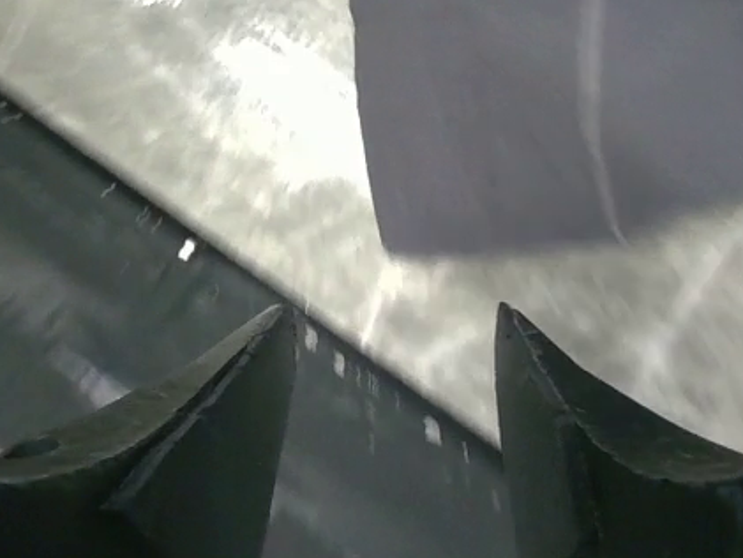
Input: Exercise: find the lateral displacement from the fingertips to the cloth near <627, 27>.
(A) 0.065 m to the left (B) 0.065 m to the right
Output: B
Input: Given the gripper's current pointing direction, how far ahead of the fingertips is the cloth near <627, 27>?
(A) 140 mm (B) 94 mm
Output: B
